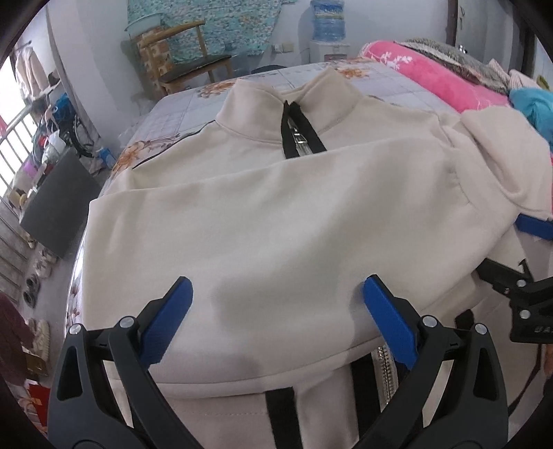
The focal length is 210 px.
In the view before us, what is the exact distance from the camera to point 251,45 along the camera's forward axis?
1.238 m

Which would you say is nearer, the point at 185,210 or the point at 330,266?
the point at 330,266

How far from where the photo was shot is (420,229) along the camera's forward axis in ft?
0.383

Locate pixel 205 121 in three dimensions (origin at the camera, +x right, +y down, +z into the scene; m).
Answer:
(-0.109, -0.148, 0.280)

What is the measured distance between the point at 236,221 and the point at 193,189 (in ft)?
0.192

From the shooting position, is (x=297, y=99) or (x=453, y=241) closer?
(x=453, y=241)

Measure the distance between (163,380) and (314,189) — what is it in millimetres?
161

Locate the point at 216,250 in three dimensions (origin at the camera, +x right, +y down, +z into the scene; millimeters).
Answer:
(-41, 19, 136)

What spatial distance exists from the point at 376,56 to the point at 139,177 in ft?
2.223

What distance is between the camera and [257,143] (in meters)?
0.205

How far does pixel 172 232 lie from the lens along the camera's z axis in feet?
0.499

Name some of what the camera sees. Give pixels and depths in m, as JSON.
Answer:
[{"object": "bed", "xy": [180, 114], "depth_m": 0.318}]

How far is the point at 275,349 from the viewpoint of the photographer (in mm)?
91

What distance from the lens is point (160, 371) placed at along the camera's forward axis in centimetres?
8.7

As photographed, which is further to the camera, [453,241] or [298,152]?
[298,152]

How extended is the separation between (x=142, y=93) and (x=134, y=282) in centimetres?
187.1

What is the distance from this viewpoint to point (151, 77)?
3.744 feet

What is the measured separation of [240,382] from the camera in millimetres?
87
